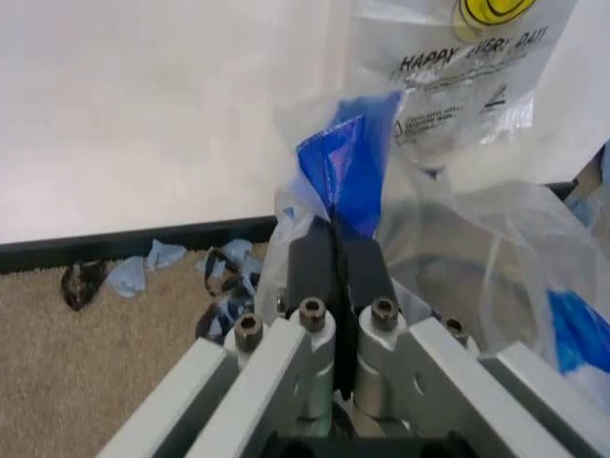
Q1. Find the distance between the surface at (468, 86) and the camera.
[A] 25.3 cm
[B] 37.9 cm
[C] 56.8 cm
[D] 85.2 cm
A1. B

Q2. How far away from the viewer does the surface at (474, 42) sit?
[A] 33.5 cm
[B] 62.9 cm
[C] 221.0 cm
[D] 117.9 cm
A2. A

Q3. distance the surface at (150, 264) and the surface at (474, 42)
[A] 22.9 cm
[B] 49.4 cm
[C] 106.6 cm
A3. B

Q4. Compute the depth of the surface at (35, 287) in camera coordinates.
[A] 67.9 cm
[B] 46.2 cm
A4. B

